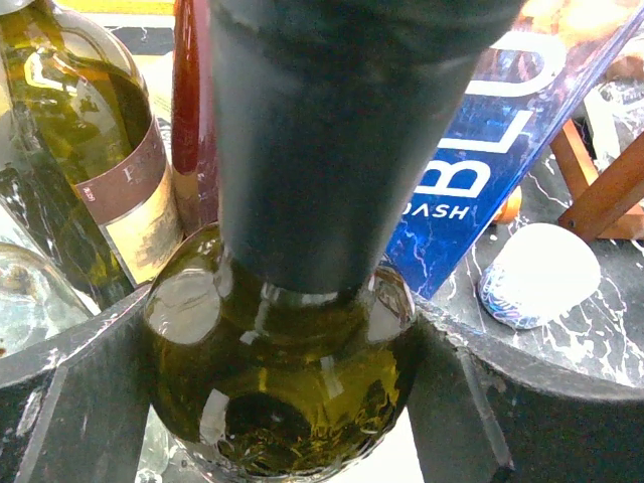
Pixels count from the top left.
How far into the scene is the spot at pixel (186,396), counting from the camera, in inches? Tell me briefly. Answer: I'd estimate 3.8 inches.
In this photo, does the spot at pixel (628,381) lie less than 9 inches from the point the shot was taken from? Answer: no
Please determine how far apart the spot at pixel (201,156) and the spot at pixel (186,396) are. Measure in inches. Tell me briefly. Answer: It comes to 4.3 inches.
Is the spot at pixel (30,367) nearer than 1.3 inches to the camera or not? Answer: no
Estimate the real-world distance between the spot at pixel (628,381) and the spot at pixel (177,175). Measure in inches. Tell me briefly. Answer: Close to 13.0 inches.
